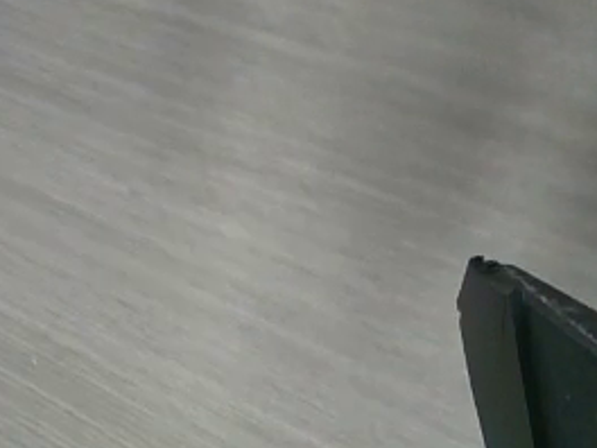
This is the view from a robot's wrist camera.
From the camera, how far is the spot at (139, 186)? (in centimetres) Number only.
30.3
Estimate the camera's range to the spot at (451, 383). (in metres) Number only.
0.266
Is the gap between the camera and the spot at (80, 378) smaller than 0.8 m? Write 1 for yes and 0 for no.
1
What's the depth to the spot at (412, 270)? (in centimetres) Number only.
26.6
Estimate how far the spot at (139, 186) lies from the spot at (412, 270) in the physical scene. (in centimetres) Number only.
9.9
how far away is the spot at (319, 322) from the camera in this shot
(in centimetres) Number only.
28.1
